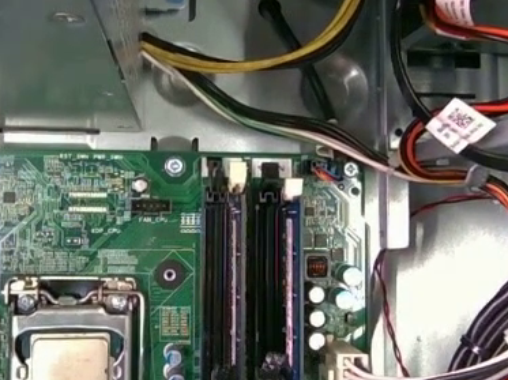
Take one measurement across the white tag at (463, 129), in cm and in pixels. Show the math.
Physical size ≈ 1.3 cm
Endpoints: (443, 109), (475, 141)
Apparent size = √((475 − 443)² + (141 − 109)²) = 45 px
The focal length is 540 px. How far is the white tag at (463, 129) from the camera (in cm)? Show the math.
Distance from the camera = focal length × physical size / apparent size = 540 × 1.3 / 45 = 15.6 cm
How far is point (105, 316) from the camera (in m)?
0.207
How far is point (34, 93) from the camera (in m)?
0.152
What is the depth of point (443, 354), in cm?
24.0
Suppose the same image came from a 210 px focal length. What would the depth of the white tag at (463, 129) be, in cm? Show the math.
Distance from the camera = focal length × physical size / apparent size = 210 × 1.3 / 45 = 6.1 cm
